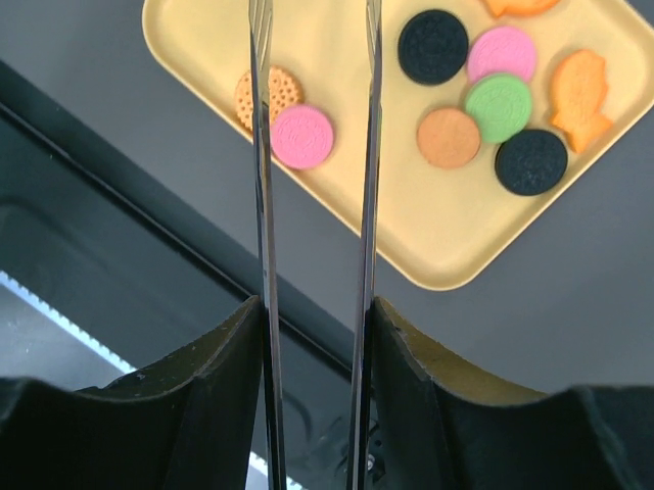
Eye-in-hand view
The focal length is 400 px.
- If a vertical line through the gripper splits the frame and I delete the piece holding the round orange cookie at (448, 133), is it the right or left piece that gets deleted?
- Right
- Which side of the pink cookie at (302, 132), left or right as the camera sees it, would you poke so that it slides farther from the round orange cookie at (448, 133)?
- Right
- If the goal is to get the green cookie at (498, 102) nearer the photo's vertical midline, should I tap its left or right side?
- Right
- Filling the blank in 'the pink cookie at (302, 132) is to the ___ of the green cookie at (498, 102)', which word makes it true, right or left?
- Left
